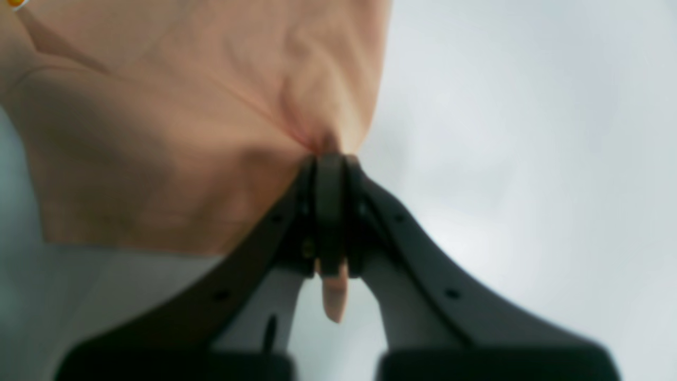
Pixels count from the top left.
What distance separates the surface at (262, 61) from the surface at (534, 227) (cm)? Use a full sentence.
The Euclidean distance from the surface at (262, 61) to the surface at (534, 227) measures 19 centimeters.
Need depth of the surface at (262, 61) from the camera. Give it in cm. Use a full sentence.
The surface at (262, 61) lies at roughly 13 centimeters from the camera.
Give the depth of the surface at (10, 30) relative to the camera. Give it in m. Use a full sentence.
Along the camera's viewing axis, the surface at (10, 30) is 0.11 meters out.
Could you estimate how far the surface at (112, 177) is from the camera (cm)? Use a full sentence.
The surface at (112, 177) is at a depth of 12 centimeters.
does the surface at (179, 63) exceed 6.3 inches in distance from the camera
Nope
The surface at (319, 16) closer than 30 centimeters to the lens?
Yep
